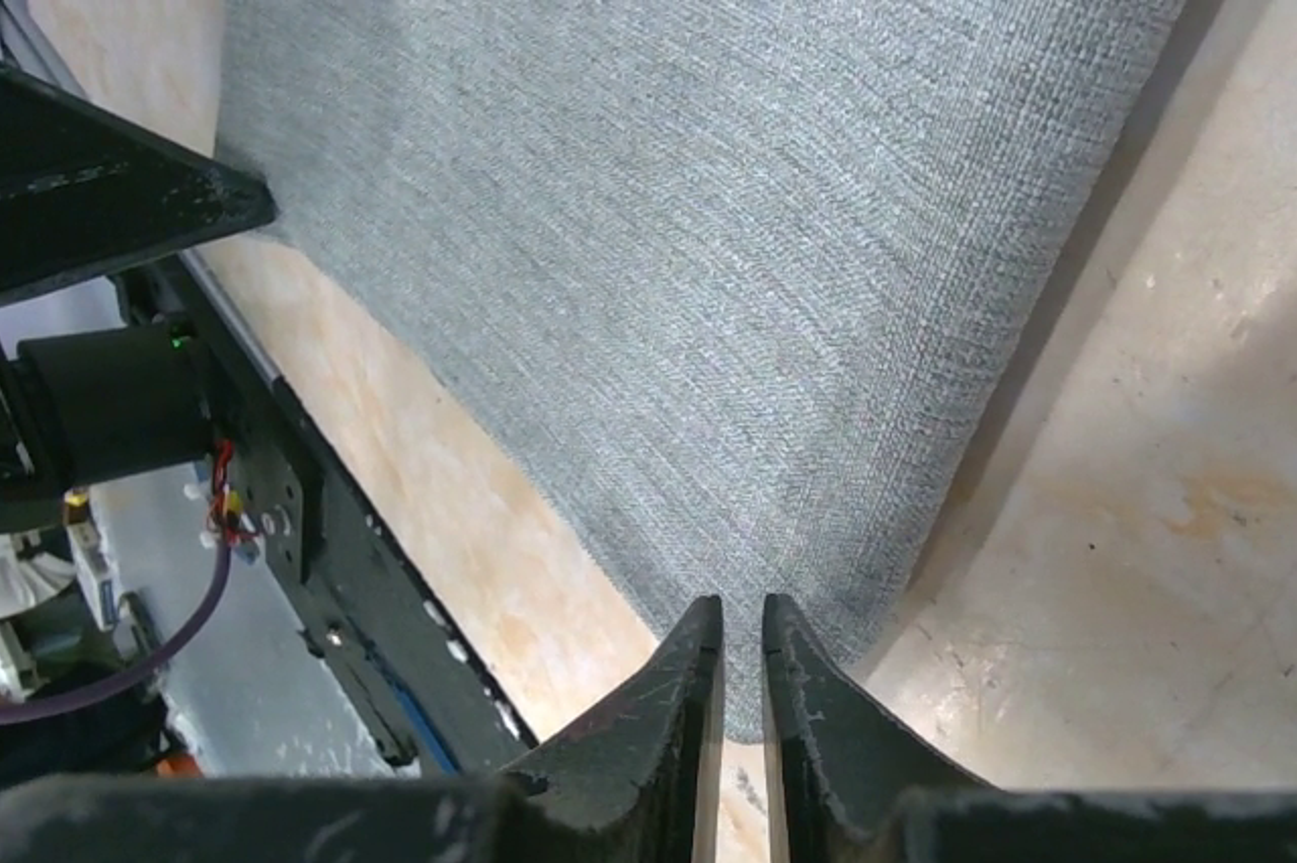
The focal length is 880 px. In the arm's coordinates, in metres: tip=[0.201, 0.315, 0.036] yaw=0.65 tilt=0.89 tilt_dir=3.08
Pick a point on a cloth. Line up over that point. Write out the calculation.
Cloth: at (698, 213)
Spot straight below the gripper: (803, 584)
Gap right in the image ~ -0.027 m
Gap up in the image ~ 0.063 m
Image right, in the arm's axes = (cos(yaw), sin(yaw)) = (cos(0.65), sin(0.65)) = (0.796, 0.605)
Image up, in the arm's axes = (-sin(yaw), cos(yaw)) = (-0.605, 0.796)
Move = gap right * image right + gap up * image up = -0.027 * (0.796, 0.605) + 0.063 * (-0.605, 0.796) = (-0.060, 0.034) m
Goal = tip + move = (0.201, 0.315) + (-0.060, 0.034) = (0.141, 0.349) m
Length of the move = sqrt((-0.060)**2 + 0.034**2) = 0.069 m
Lined up before the move (within 0.02 m)? 0.069 >= 0.02, so no
